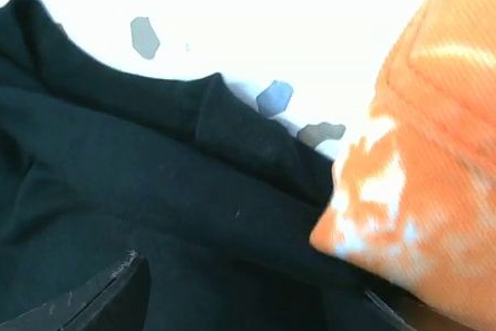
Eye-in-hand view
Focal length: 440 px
### Suppose the picture is rotated 270 degrees clockwise. Is the black cloth near column 95, row 159 then in the top or bottom half?
bottom

### Facing the same way as the lens, would the black cloth near column 95, row 159 be off to your right or left?
left

